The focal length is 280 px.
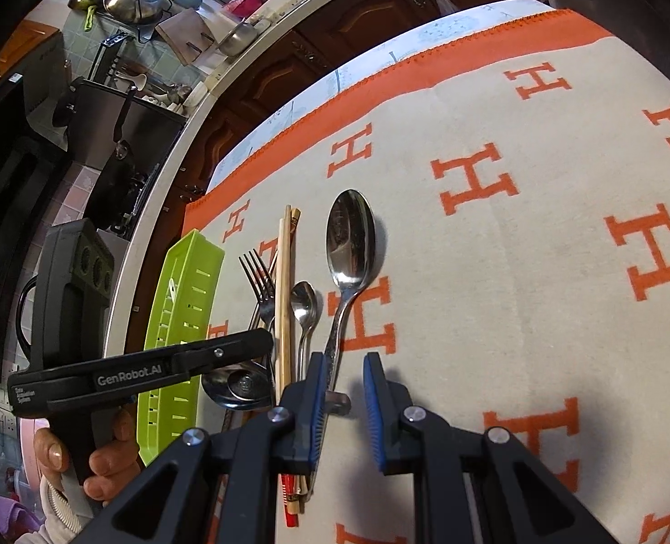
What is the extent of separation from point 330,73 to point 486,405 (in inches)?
17.91

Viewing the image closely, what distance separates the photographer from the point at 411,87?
210 mm

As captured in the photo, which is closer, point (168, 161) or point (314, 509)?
point (314, 509)

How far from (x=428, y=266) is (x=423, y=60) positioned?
0.758 feet

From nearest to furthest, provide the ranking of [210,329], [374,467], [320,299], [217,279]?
[374,467] → [320,299] → [210,329] → [217,279]

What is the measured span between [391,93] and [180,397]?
0.37 m

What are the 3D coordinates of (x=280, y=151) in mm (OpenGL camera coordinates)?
(-68, 150, -319)

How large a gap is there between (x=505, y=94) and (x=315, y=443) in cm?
23.3

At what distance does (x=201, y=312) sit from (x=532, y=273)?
0.30 meters

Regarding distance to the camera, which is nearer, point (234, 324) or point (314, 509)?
point (314, 509)

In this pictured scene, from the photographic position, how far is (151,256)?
0.49m

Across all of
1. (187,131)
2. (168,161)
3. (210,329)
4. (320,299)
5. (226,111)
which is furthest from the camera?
(226,111)

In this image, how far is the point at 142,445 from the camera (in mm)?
261

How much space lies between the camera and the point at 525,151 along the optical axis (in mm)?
124

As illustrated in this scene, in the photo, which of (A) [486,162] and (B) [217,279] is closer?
(A) [486,162]

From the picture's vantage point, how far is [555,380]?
0.08 metres

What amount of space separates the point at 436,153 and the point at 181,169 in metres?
0.66

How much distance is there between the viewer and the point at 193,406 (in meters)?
0.25

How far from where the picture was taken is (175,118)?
0.70 metres

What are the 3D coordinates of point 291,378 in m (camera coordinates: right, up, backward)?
(-0.030, -0.072, -0.179)

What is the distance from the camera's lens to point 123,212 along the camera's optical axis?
666 millimetres

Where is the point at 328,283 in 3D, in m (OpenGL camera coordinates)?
(-0.004, -0.008, -0.188)

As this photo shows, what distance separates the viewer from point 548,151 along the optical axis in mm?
114
